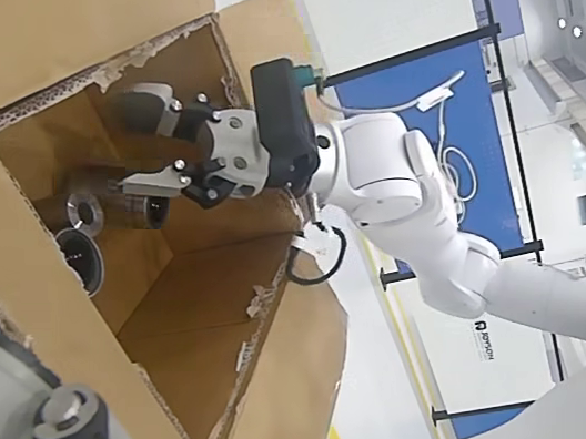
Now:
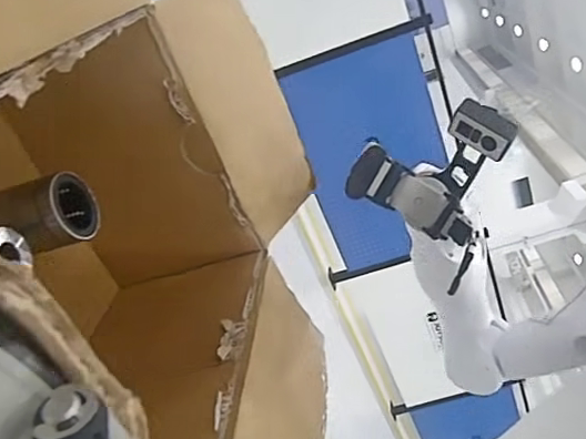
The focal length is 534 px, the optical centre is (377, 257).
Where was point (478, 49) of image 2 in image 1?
[553, 60]
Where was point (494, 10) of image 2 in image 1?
[572, 21]
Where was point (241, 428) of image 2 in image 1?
[259, 372]
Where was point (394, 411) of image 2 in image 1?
[435, 416]
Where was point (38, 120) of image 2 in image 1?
[116, 106]
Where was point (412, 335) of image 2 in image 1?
[460, 341]
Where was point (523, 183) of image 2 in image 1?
out of view
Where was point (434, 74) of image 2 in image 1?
[499, 85]
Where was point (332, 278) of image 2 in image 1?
[383, 279]
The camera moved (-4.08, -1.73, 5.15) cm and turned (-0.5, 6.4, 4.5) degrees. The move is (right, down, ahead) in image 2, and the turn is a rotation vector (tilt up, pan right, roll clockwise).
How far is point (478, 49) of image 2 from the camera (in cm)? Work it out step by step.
Same point in image 1: (553, 60)
Lens distortion: small
With the camera's turn undone = (553, 60) rotated by (0.5, -6.4, -4.5) degrees = (474, 50)
Disparity in x = 474 - 478 = -4 px, too small to triangulate
Depth ≈ 753.1 cm
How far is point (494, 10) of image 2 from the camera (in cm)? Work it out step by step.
Same point in image 1: (572, 21)
Lens distortion: small
With the camera's turn undone = (572, 21) rotated by (0.5, -6.4, -4.5) degrees = (489, 11)
Disparity in x = 489 - 494 = -5 px, too small to triangulate
Depth ≈ 732.2 cm
